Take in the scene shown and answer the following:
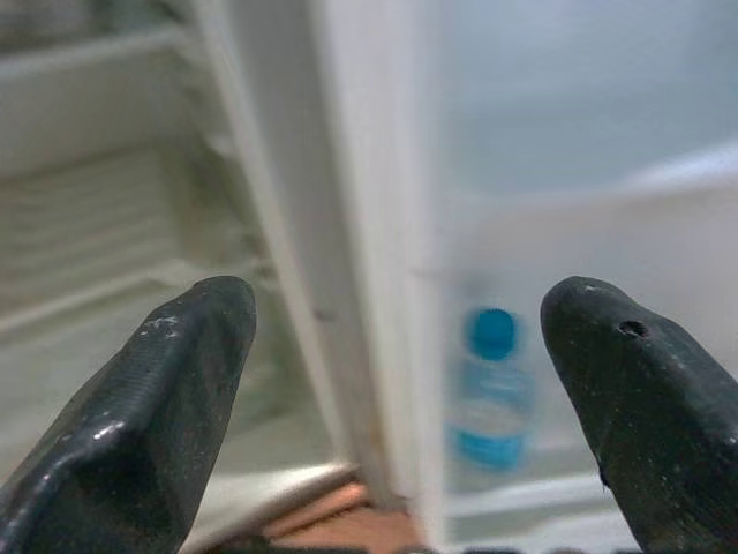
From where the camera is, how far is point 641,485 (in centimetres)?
7.0

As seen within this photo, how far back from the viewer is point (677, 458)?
0.062 m

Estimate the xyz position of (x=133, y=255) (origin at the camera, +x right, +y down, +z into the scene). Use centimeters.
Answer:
(-19.8, -1.8, 39.1)

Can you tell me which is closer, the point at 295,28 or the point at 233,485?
the point at 295,28

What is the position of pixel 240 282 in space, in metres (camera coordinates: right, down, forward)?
(-0.027, 0.001, 0.099)

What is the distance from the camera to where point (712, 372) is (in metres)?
0.064

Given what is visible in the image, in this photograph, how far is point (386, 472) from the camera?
1.561 feet

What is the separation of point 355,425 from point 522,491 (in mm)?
178

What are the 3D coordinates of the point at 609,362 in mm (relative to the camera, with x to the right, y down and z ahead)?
(39, 14, 77)

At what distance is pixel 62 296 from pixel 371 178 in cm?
26.7

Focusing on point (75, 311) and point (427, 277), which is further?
point (75, 311)

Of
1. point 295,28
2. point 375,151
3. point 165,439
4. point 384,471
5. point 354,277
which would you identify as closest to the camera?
point 165,439

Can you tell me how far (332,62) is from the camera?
0.223m

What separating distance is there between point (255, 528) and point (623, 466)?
1.667ft

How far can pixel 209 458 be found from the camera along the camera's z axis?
0.255 ft

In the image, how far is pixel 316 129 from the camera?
0.244 meters

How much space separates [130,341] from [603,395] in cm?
7.6

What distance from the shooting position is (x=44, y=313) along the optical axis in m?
0.358

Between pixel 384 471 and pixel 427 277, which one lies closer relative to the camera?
pixel 427 277

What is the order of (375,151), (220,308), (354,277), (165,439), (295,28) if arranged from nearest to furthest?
(165,439) → (220,308) → (295,28) → (375,151) → (354,277)

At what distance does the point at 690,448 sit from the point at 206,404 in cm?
6.8

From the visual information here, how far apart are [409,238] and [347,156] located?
5.7 centimetres

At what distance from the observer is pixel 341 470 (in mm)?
506
